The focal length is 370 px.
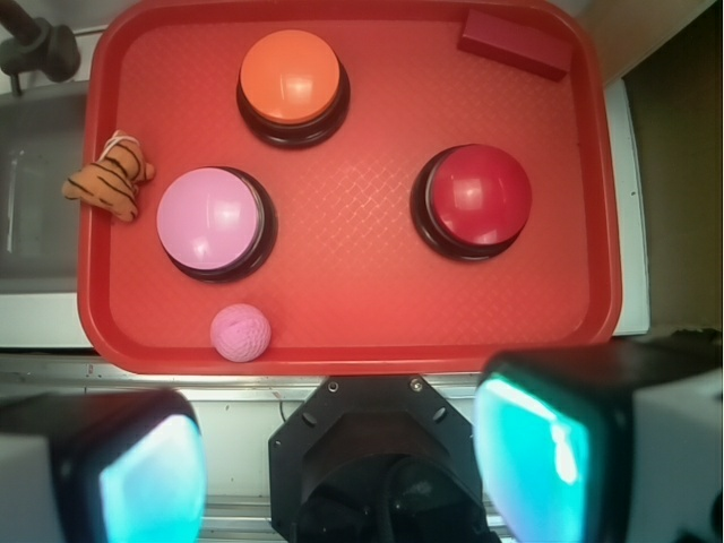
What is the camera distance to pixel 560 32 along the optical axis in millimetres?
290

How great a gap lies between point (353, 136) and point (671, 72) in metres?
0.257

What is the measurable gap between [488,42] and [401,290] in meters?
0.207

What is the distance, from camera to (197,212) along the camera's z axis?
0.814 ft

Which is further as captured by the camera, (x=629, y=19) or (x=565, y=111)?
(x=565, y=111)

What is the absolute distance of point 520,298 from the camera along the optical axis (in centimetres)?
28.5

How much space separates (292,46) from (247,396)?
258mm

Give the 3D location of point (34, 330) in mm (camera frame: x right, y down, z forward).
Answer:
(-248, 43, 280)

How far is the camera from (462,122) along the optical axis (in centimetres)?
29.2

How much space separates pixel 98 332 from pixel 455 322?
265mm

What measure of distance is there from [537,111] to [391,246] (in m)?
0.165

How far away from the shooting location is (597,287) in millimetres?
283

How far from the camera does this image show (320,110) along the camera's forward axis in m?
0.257

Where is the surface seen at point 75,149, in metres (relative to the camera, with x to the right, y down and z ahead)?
(-0.220, -0.104, 0.289)

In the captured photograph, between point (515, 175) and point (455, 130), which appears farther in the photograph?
point (455, 130)

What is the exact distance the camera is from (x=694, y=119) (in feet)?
0.808

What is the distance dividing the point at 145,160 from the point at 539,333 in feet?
1.088

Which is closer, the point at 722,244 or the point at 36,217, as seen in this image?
the point at 722,244

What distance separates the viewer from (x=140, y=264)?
28.2 cm

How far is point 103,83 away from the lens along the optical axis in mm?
277

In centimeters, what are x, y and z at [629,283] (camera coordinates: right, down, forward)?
(23.6, 0.5, 29.4)
